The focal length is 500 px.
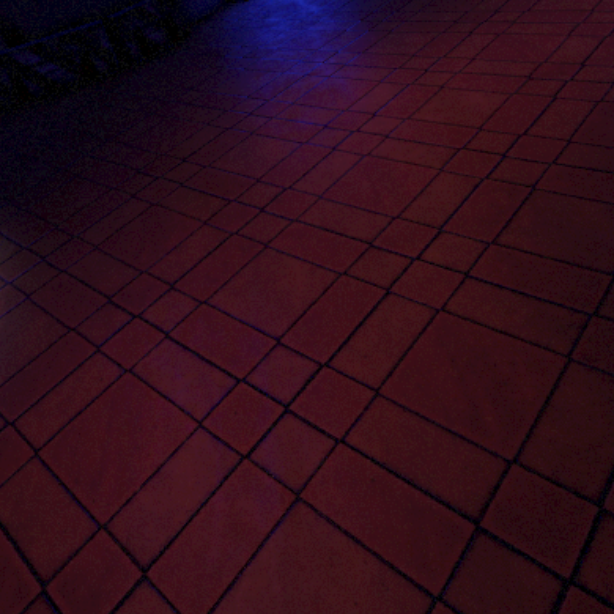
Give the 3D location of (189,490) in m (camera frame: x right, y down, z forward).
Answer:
(-0.77, 1.17, 3.19)

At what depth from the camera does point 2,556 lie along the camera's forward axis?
3028 millimetres

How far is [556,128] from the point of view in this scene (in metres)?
5.49

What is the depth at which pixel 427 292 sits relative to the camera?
4116mm

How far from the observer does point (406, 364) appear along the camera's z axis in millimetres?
3655

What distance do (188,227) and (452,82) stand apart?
398 centimetres

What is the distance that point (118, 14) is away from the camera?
9273 mm

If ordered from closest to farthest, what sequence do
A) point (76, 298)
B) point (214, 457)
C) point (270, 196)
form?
point (214, 457) < point (76, 298) < point (270, 196)

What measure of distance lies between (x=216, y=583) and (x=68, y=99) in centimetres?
915

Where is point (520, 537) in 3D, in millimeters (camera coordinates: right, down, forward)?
(1078, 1186, 2798)

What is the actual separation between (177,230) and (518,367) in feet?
11.5

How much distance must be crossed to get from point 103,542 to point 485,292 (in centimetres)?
320

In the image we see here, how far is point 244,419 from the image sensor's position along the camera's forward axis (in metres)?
3.51

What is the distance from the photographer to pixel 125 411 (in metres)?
3.69

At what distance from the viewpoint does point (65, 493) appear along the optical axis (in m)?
3.28

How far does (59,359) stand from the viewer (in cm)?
417

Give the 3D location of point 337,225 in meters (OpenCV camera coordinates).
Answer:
(0.27, -0.79, 4.90)

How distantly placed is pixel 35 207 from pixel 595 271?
6176 mm

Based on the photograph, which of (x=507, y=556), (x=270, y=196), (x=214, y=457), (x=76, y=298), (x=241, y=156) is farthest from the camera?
(x=241, y=156)

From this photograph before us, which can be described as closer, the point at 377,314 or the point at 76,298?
the point at 377,314

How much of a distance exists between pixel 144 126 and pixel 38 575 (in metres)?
6.35

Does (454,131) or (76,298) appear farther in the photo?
(454,131)

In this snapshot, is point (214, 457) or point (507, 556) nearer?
point (507, 556)
